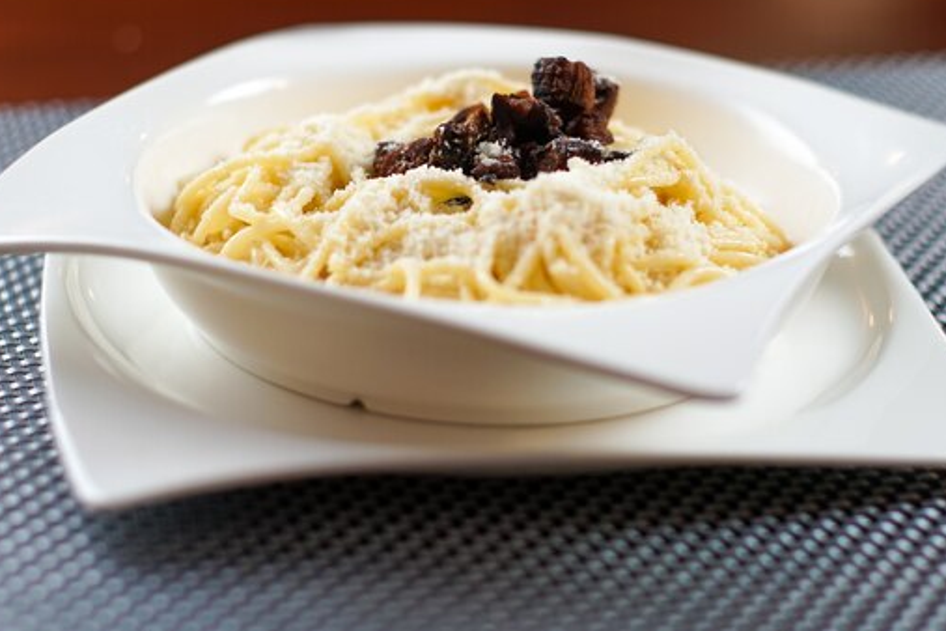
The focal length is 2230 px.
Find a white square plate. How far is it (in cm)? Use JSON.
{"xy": [275, 434], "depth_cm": 51.3}
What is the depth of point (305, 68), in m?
0.718
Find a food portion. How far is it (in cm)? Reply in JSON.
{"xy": [482, 198], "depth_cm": 59.4}
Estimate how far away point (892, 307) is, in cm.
59.2
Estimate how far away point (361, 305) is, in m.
0.501
